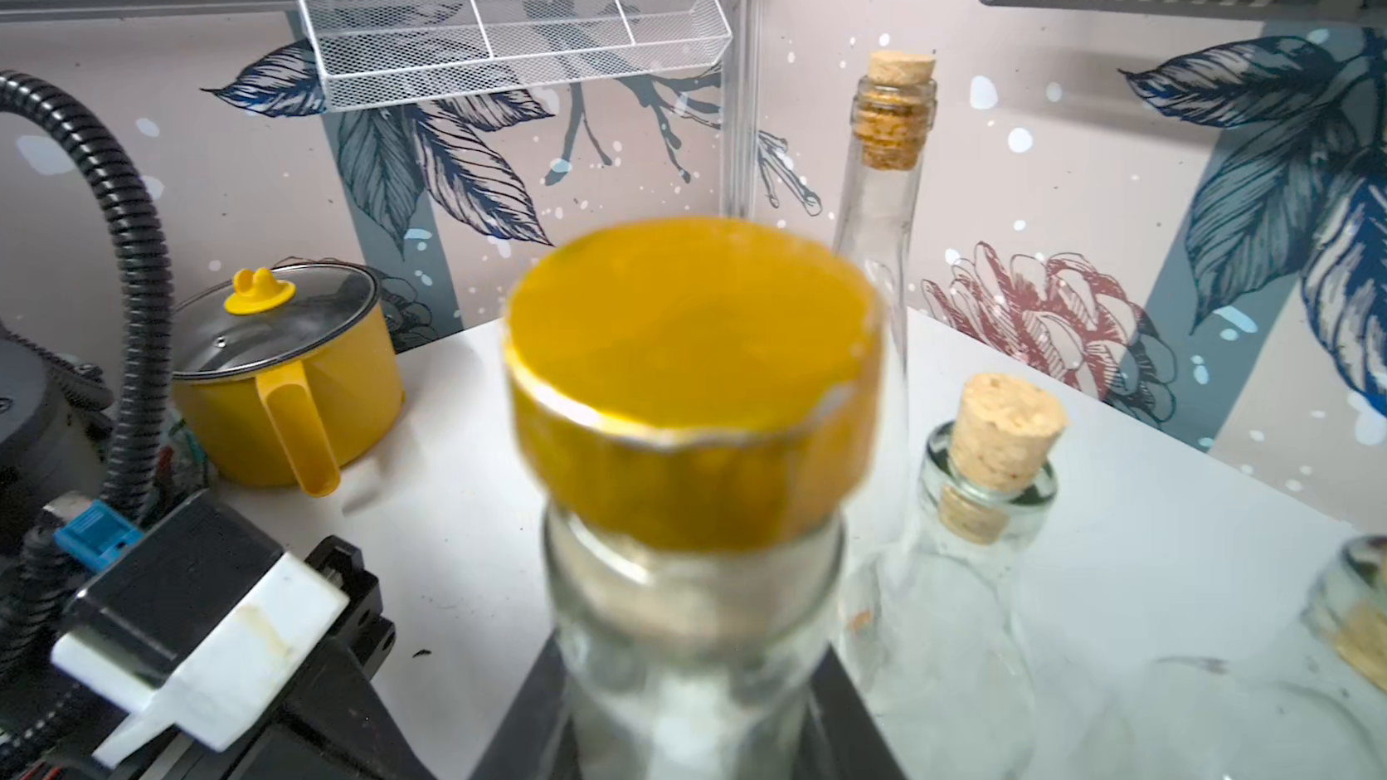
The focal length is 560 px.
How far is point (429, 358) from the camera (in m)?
0.621
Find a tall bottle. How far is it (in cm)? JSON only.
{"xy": [893, 107], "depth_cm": 19.5}
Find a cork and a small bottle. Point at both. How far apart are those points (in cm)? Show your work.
Cork: pixel (1009, 428), depth ~ 12.4 cm
Small bottle: pixel (1340, 722), depth ~ 12.0 cm
Gap across the image ~ 9.1 cm
Depth gap = 12.4 - 12.0 = 0.4 cm
Distance = sqrt(gap across the image**2 + depth gap**2) = sqrt(9.1**2 + 0.4**2) = 9.1 cm
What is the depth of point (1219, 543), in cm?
41.6
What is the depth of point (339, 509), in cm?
45.3
